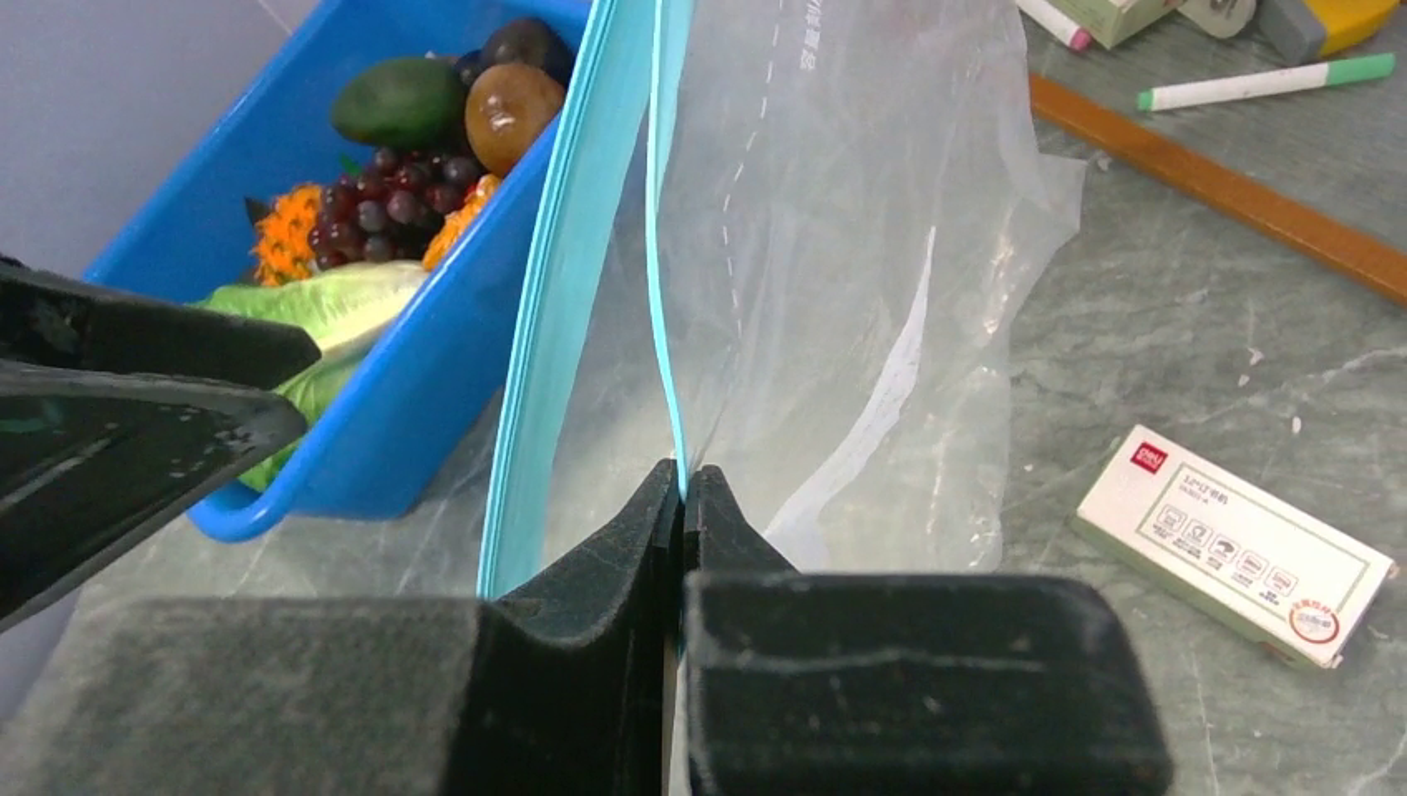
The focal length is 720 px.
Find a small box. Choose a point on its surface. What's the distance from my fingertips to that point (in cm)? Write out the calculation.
Where the fingertips would meet: pixel (688, 485), depth: about 14.9 cm
Small box: pixel (1286, 579), depth: about 30.9 cm
Ahead = object depth - fingertip depth = 30.9 - 14.9 = 16.0 cm
Right of the fingertips: about 25.4 cm
Down from the fingertips: about 6.2 cm
Straight-line distance = sqrt(ahead^2 + right^2 + down^2) = sqrt(16.0^2 + 25.4^2 + 6.2^2) = 30.7 cm
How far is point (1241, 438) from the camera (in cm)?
36.6
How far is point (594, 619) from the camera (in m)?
0.070
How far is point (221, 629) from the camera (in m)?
0.033
